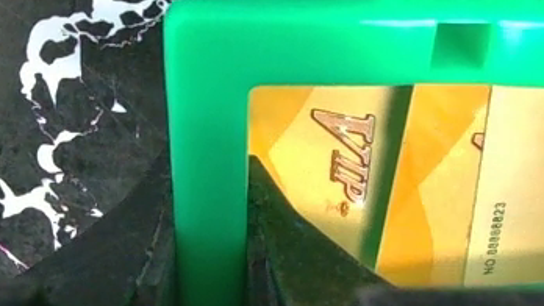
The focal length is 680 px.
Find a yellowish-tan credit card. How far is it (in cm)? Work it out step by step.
Location: (430, 211)
Edges: (394, 178), (474, 190)
Span in pixels = √((474 − 394)² + (190 − 178)²) = 81 px
Actual span ≈ 2.1 cm
Depth = focal length × actual span ÷ span in pixels = 680 × 2.1 ÷ 81 = 17.6 cm
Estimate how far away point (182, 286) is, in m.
0.103
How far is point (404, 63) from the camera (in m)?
0.079
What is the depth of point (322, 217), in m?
0.177
